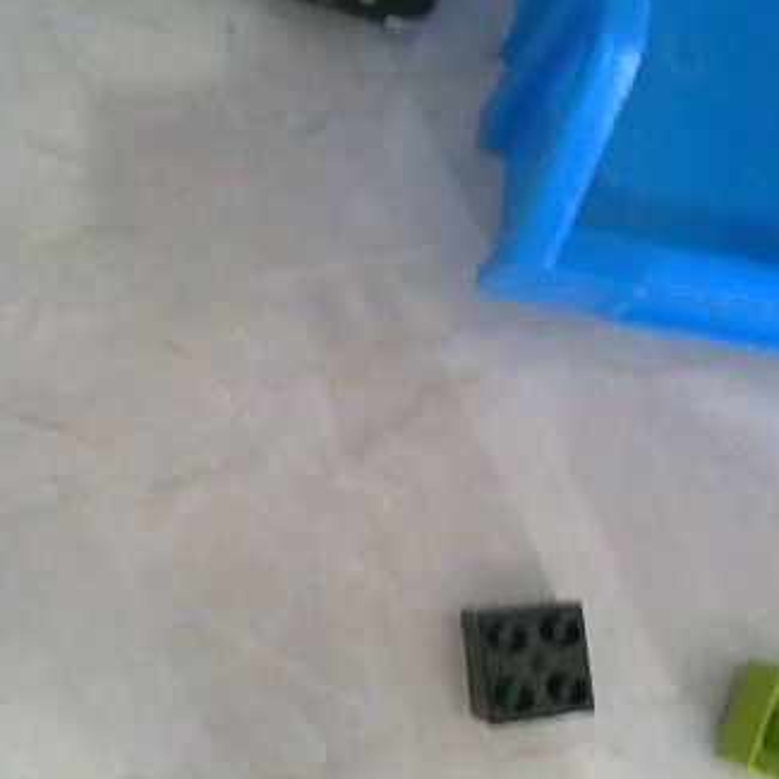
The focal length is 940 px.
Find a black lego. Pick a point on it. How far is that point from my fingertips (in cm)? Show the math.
Where the fingertips would meet: at (396, 699), depth ≈ 9.3 cm
Black lego: at (528, 660), depth ≈ 26.6 cm
Ahead = object depth - fingertip depth = 26.6 - 9.3 = 17.3 cm
Right of the fingertips ≈ 3.9 cm
Down from the fingertips ≈ 5.5 cm
Total distance = √(ahead² + right² + down²) = √(17.3² + 3.9² + 5.5²) = 18.6 cm
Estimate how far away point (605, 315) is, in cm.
28.2
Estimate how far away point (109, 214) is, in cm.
29.0
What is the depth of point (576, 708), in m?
0.264
